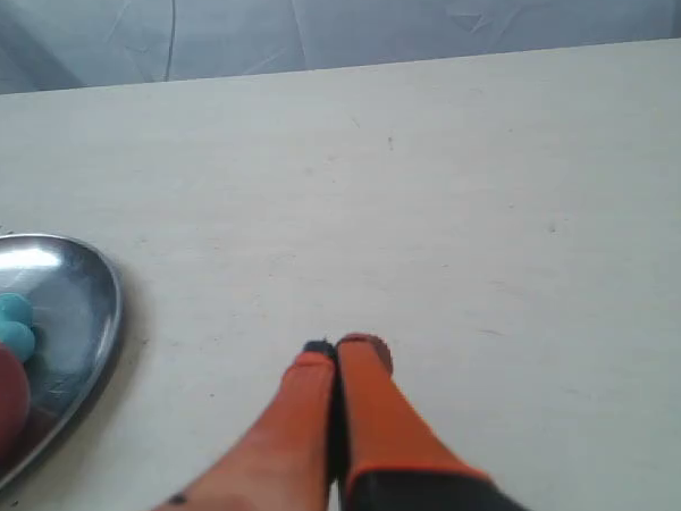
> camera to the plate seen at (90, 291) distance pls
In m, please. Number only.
0.405
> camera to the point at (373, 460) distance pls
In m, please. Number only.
0.075
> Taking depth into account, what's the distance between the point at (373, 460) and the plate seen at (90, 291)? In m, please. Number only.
0.378
